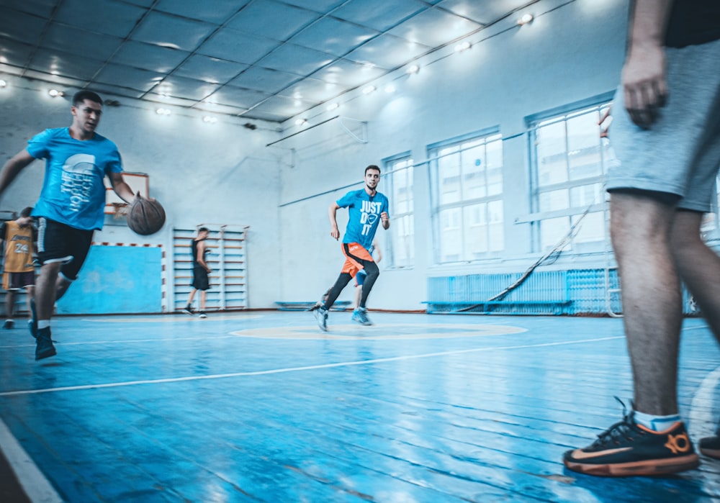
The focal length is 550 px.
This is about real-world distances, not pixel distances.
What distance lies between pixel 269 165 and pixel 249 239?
7.43 ft

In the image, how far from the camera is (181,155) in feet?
47.4

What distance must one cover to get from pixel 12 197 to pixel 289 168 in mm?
6800

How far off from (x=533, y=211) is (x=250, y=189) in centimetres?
876

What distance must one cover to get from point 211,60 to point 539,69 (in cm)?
667

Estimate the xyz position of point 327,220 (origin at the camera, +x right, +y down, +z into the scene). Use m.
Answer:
(-0.83, -0.79, 13.99)

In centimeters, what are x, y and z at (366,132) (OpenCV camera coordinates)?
(14, -277, 1285)

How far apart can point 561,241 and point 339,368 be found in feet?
23.0

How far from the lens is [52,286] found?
11.3ft

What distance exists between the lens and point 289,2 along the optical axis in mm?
9250

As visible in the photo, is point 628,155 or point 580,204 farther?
point 580,204

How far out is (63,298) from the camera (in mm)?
12523

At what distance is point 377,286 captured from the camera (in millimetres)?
12445

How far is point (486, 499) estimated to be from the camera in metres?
0.93

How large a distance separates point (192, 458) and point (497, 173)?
31.1ft

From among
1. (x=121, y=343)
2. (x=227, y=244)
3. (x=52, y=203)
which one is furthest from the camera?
(x=227, y=244)

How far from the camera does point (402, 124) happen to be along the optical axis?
38.8 feet

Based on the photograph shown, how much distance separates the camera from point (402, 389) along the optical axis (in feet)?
6.72

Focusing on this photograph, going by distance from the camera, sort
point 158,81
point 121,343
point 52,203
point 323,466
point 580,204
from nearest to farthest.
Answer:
point 323,466, point 52,203, point 121,343, point 580,204, point 158,81

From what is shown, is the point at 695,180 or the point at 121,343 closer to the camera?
the point at 695,180

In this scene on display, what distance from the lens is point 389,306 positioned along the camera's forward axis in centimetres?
1213

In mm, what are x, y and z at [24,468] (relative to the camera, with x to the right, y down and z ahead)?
(-678, 439, 1112)

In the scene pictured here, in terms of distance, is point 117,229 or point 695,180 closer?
point 695,180
